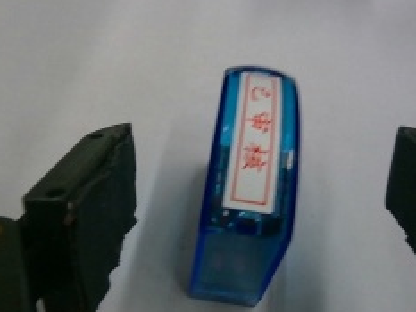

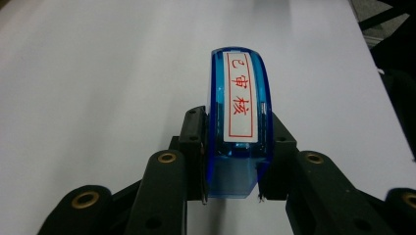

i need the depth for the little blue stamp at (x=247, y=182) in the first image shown 7.6 centimeters.
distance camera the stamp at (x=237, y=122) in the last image 7.6 centimeters.
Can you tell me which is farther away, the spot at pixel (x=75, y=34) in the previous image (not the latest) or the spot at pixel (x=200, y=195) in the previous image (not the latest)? The spot at pixel (x=75, y=34) in the previous image (not the latest).
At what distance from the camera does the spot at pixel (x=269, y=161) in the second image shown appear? 7.4 centimeters.
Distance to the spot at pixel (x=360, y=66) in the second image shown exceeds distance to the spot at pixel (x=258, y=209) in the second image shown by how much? 7.0 centimeters.
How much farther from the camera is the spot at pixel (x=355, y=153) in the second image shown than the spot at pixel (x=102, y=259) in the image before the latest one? 7.0 centimeters.
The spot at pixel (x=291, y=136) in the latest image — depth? 8.1 centimeters.
